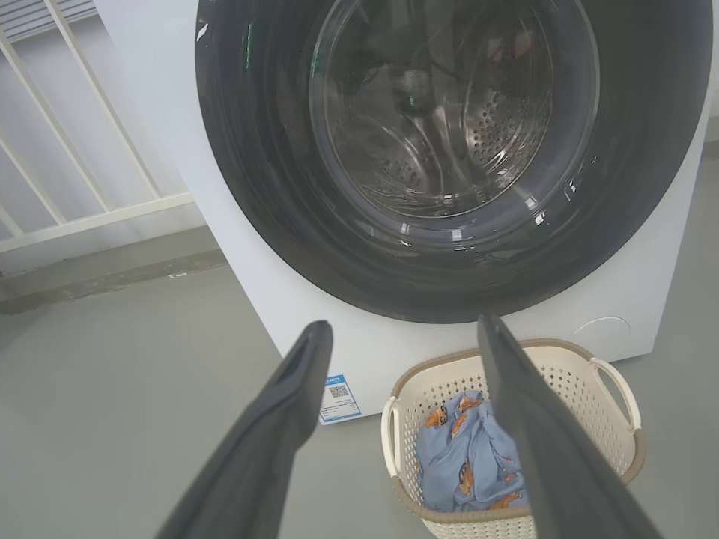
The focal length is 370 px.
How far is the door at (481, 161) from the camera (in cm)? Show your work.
Physical size ≈ 46.2 cm
Opposite edges: (217, 161), (681, 161)
Apparent size = 681 - 217 = 464 px
Depth = focal length * physical size / apparent size = 370 * 46.2 / 464 = 36.8 cm
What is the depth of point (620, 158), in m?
0.385
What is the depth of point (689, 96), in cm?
33.8
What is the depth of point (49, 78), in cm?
95.3
